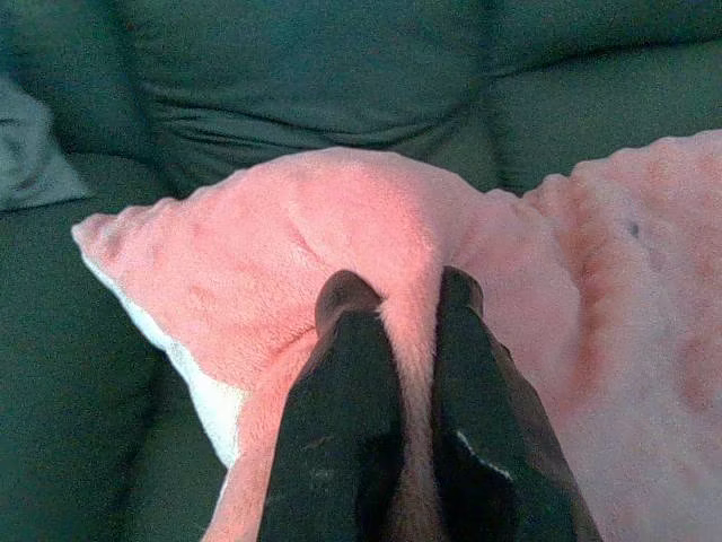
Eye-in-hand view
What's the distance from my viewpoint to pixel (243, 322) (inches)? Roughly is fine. Maybe 5 in.
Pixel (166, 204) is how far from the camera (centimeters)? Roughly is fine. 17 cm from the camera.
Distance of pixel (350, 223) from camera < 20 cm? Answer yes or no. Yes
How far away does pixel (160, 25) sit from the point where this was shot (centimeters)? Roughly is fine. Close to 55 cm.
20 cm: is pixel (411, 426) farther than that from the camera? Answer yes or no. No
